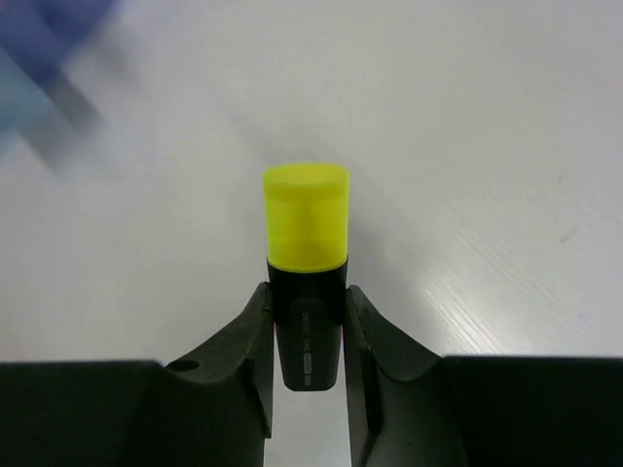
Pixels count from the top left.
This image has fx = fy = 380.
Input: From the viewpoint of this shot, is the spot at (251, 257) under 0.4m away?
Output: yes
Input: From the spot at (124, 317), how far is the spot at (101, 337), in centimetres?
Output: approx 3.1cm
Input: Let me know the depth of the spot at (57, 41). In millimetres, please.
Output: Approximately 366mm.
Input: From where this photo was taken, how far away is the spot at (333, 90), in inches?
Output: Roughly 13.2in.
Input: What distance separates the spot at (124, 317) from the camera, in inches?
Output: 14.2in from the camera.
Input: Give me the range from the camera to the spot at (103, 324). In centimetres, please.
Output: It's 36.5cm away.
